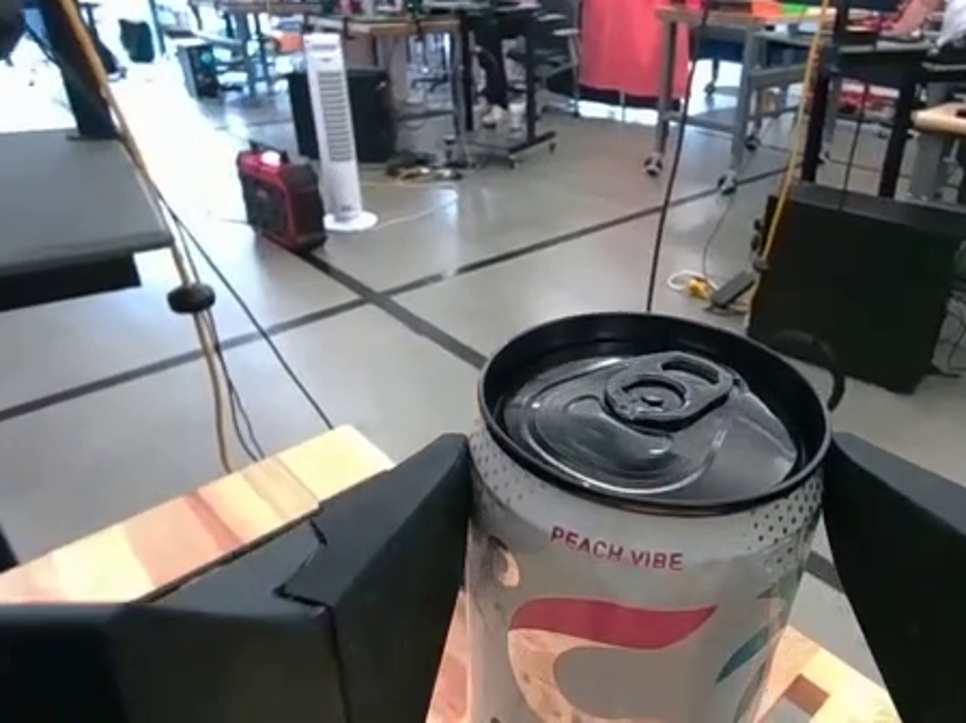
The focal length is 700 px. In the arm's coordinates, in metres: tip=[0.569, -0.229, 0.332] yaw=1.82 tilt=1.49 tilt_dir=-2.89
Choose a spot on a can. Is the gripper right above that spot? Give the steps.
Can: at (646, 511)
Where the gripper would land: (654, 458)
Error right in the image ≈ -0.003 m
Error up in the image ≈ -0.019 m
Image right, in the arm's axes = (cos(yaw), sin(yaw)) = (cos(1.82), sin(1.82)) = (-0.247, 0.969)
Image up, in the arm's axes = (-sin(yaw), cos(yaw)) = (-0.969, -0.247)
Move = error right × image right + error up × image up = -0.003 × (-0.247, 0.969) + (-0.019) × (-0.969, -0.247) = (0.019, 0.002) m
New position = tip + move = (0.569, -0.229) + (0.019, 0.002) = (0.588, -0.227) m
Distance to move = √(0.019² + 0.002²) = 0.019 m
Lined up (within 0.02 m)? 0.019 < 0.02, so yes
